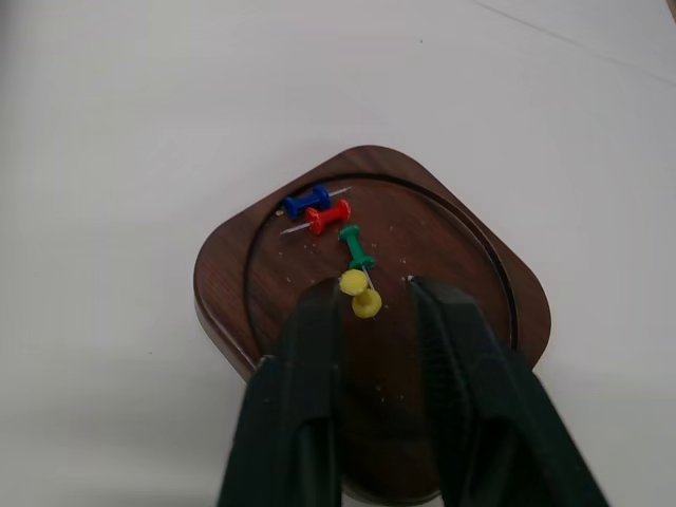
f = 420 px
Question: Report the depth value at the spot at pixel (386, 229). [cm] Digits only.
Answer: 14.4

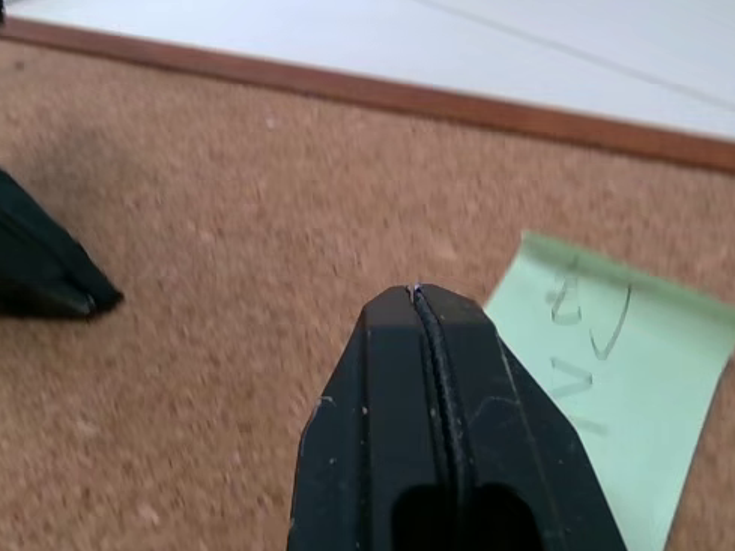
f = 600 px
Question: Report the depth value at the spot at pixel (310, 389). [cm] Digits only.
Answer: 13.1

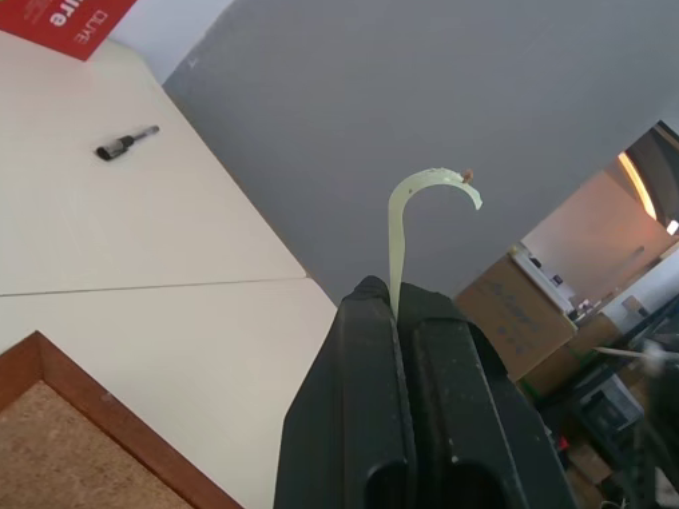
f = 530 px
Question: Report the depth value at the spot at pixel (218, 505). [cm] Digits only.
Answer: 24.6

